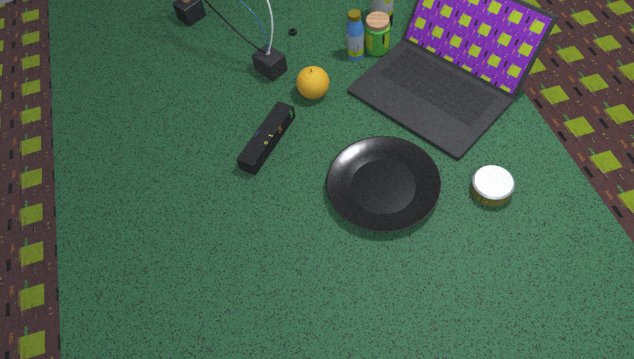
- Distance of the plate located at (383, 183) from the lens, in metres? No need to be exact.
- 1.2 m
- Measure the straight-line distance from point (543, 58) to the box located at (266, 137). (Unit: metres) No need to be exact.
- 1.7 m
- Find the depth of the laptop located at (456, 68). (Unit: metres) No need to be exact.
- 1.3 m
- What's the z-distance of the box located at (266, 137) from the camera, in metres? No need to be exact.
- 1.2 m
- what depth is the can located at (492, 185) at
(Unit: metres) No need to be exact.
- 1.1 m
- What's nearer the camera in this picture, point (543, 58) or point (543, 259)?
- Point (543, 259)
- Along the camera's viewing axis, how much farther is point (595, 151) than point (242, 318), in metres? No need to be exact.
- 1.1 m
